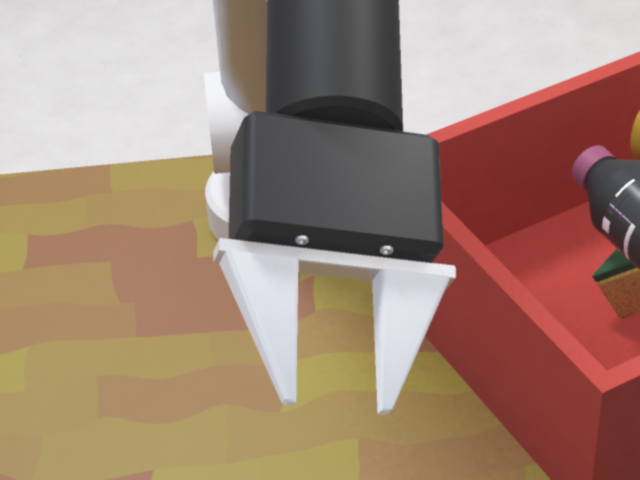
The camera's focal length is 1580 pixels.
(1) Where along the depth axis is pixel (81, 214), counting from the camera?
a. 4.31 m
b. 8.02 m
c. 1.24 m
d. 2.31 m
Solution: c.
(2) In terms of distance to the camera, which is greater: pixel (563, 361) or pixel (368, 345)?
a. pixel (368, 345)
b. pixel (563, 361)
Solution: a.
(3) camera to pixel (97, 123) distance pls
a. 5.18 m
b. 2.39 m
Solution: b.
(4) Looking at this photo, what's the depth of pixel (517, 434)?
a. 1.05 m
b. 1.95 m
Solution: a.
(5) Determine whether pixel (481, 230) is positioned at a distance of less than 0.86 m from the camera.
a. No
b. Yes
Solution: a.
